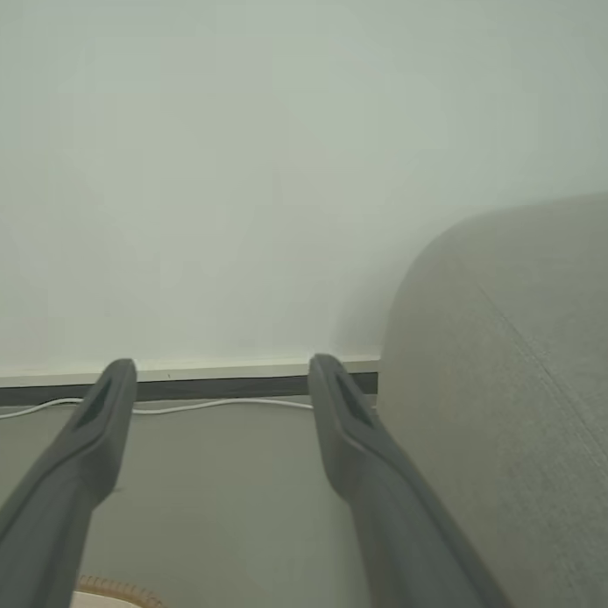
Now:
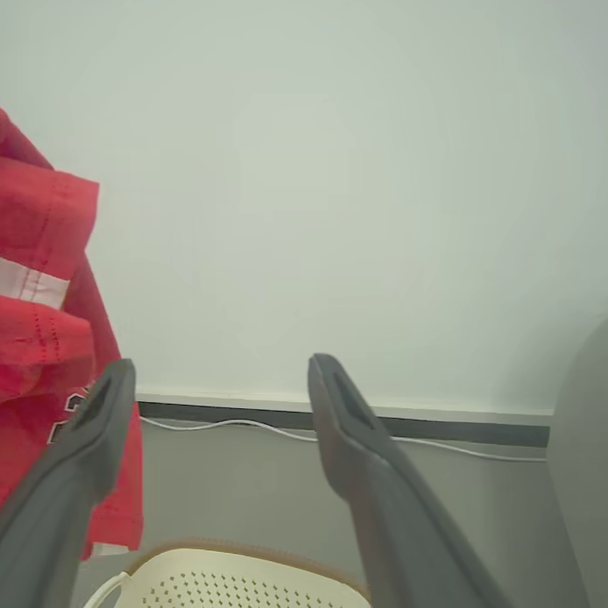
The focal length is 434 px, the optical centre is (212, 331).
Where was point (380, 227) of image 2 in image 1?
[180, 153]
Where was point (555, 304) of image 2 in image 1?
[374, 238]
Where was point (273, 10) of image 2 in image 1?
out of view
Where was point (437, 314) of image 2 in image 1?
[257, 257]
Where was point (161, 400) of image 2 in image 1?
out of view
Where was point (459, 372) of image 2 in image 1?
[288, 321]
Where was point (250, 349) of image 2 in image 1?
[61, 315]
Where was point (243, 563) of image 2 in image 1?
hidden
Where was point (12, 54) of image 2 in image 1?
out of view
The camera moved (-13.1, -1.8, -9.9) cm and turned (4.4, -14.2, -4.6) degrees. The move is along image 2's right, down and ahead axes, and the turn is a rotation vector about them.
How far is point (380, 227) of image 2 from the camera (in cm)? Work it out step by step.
Match in image 1: (180, 153)
Lens distortion: small
With the camera's turn undone = (180, 153) rotated by (-4.4, 14.2, 4.6) degrees = (301, 191)
Shift in x = 301 - 380 = -79 px
Pixels from centre = 301 - 212 = 89 px
Depth = (focal length * move right - pixels from centre * move ahead) / shift = (434 * (-13.1) - 89 * (-9.9)) / (-79) = (-5685.4 - (-881.1)) / (-79) = -4804.3 / (-79) = 60.8 cm
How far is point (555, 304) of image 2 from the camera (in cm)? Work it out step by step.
Match in image 1: (374, 238)
Lens distortion: too large to triangulate
Estimated depth: about 56.5 cm
